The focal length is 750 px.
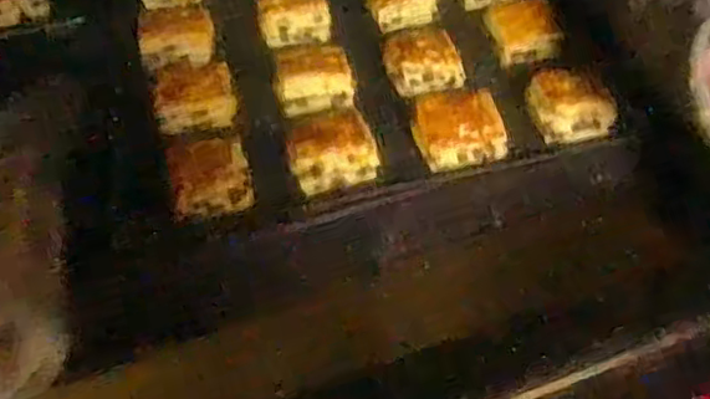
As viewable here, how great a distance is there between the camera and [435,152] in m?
0.55

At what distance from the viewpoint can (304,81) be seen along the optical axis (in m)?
0.60

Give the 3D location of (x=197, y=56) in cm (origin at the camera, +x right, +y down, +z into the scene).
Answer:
(-13.9, -12.8, 66.2)

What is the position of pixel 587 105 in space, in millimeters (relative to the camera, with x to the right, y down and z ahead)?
(179, -74, 563)

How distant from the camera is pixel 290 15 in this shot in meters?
0.67

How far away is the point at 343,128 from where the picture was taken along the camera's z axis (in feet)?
1.82

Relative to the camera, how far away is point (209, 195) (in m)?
0.54

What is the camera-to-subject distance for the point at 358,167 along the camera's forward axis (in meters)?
0.55

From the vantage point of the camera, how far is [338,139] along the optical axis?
0.55 metres

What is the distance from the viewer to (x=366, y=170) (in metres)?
0.55

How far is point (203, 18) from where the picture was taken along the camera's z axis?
2.221ft

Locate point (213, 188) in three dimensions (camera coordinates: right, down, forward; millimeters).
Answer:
(-100, -10, 536)
